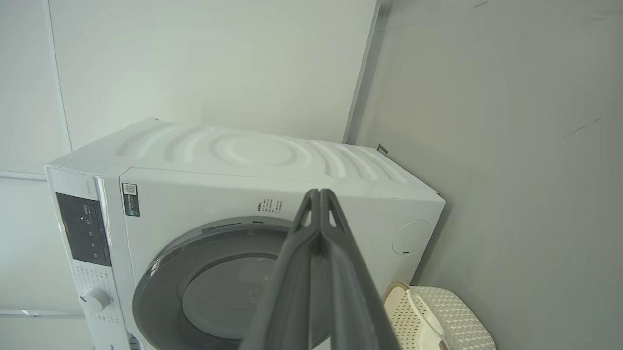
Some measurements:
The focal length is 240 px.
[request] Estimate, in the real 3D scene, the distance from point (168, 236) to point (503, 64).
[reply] approximately 772 mm
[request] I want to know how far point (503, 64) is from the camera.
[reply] approximately 481 mm
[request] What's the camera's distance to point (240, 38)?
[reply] approximately 869 mm
